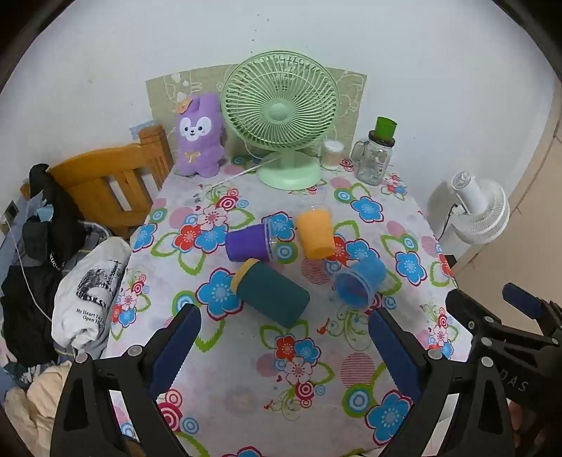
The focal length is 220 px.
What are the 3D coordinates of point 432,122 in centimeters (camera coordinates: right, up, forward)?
(49.8, 40.7, 50.4)

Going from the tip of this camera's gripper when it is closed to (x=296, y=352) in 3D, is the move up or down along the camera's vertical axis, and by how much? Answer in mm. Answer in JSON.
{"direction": "down", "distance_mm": 126}

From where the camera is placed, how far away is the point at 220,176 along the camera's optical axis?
54.6 centimetres

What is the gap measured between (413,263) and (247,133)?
1.427 feet

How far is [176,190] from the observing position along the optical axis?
50.9 cm

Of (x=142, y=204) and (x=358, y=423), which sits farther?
(x=142, y=204)

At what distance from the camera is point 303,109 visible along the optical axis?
319mm

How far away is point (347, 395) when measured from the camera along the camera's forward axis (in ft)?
0.826

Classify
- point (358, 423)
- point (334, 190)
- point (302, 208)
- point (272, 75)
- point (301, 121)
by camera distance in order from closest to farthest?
point (358, 423) → point (272, 75) → point (301, 121) → point (302, 208) → point (334, 190)

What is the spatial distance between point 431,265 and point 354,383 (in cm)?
30.7

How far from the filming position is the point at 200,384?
25.4 centimetres

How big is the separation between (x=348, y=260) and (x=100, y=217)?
0.968 metres

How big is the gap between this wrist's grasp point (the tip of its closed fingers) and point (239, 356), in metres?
0.215

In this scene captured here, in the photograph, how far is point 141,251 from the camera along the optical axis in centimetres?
39.1

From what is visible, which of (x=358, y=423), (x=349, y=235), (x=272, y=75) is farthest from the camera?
(x=349, y=235)

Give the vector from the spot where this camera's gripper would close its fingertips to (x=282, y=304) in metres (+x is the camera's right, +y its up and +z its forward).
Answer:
(0.001, -0.048, 0.161)

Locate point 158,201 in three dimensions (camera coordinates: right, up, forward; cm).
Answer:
(-31.9, 10.9, 48.3)

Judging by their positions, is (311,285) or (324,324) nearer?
(324,324)

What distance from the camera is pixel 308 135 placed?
0.370m

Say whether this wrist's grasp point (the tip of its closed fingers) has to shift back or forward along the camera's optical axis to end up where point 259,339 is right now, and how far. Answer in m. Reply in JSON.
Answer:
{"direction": "forward", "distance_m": 0.175}

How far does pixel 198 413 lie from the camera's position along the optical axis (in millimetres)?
224

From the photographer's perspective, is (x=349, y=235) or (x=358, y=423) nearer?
(x=358, y=423)

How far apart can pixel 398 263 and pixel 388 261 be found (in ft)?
0.081

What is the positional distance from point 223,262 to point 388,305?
0.310m

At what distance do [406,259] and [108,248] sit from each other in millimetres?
834

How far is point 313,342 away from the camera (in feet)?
0.999

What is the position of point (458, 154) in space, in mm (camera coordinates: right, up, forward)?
(696, 354, 586)
